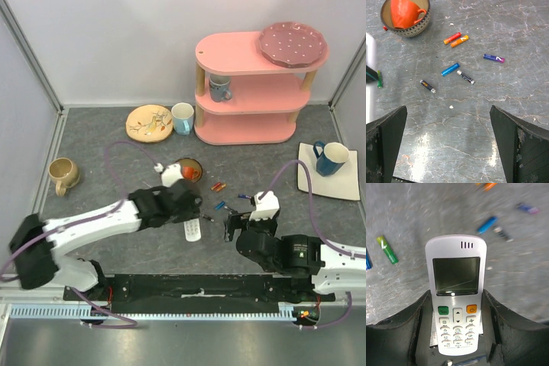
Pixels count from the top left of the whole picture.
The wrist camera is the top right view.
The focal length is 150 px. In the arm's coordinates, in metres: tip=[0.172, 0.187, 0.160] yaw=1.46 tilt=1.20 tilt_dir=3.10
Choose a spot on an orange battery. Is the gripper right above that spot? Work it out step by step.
Orange battery: at (459, 41)
Spot straight below the gripper: (462, 123)
Offset right in the image ≈ 0.003 m
Offset up in the image ≈ 0.181 m
Image right, in the arm's axes = (cos(yaw), sin(yaw)) = (cos(1.46), sin(1.46)) = (0.111, 0.994)
Image up, in the arm's axes = (-sin(yaw), cos(yaw)) = (-0.994, 0.111)
Move = offset right * image right + offset up * image up = 0.003 * (0.111, 0.994) + 0.181 * (-0.994, 0.111) = (-0.180, 0.023) m
New position = tip + move = (0.172, 0.187) + (-0.180, 0.023) = (-0.008, 0.210) m
Distance to move = sqrt((-0.180)^2 + 0.023^2) = 0.181 m
Lined up (within 0.02 m)? 0.181 >= 0.02, so no
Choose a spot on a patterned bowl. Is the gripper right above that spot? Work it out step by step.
Patterned bowl: at (418, 27)
Spot straight below the gripper: (462, 123)
Offset right in the image ≈ -0.079 m
Offset up in the image ≈ 0.195 m
Image right, in the arm's axes = (cos(yaw), sin(yaw)) = (cos(1.46), sin(1.46)) = (0.111, 0.994)
Image up, in the arm's axes = (-sin(yaw), cos(yaw)) = (-0.994, 0.111)
Move = offset right * image right + offset up * image up = -0.079 * (0.111, 0.994) + 0.195 * (-0.994, 0.111) = (-0.203, -0.057) m
New position = tip + move = (0.172, 0.187) + (-0.203, -0.057) = (-0.031, 0.130) m
Distance to move = sqrt((-0.203)^2 + (-0.057)^2) = 0.211 m
Lined up (within 0.02 m)? 0.211 >= 0.02, so no
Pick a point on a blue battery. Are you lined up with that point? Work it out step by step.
Blue battery: at (450, 69)
Spot straight below the gripper: (462, 123)
Offset right in the image ≈ -0.020 m
Offset up in the image ≈ 0.114 m
Image right, in the arm's axes = (cos(yaw), sin(yaw)) = (cos(1.46), sin(1.46)) = (0.111, 0.994)
Image up, in the arm's axes = (-sin(yaw), cos(yaw)) = (-0.994, 0.111)
Move = offset right * image right + offset up * image up = -0.020 * (0.111, 0.994) + 0.114 * (-0.994, 0.111) = (-0.116, -0.007) m
New position = tip + move = (0.172, 0.187) + (-0.116, -0.007) = (0.056, 0.180) m
Distance to move = sqrt((-0.116)^2 + (-0.007)^2) = 0.116 m
Lined up (within 0.02 m)? 0.116 >= 0.02, so no
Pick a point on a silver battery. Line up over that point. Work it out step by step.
Silver battery: at (465, 76)
Spot straight below the gripper: (462, 123)
Offset right in the image ≈ 0.012 m
Offset up in the image ≈ 0.094 m
Image right, in the arm's axes = (cos(yaw), sin(yaw)) = (cos(1.46), sin(1.46)) = (0.111, 0.994)
Image up, in the arm's axes = (-sin(yaw), cos(yaw)) = (-0.994, 0.111)
Move = offset right * image right + offset up * image up = 0.012 * (0.111, 0.994) + 0.094 * (-0.994, 0.111) = (-0.092, 0.022) m
New position = tip + move = (0.172, 0.187) + (-0.092, 0.022) = (0.080, 0.209) m
Distance to move = sqrt((-0.092)^2 + 0.022^2) = 0.095 m
Lined up to begin with (within 0.02 m)? 0.095 >= 0.02, so no
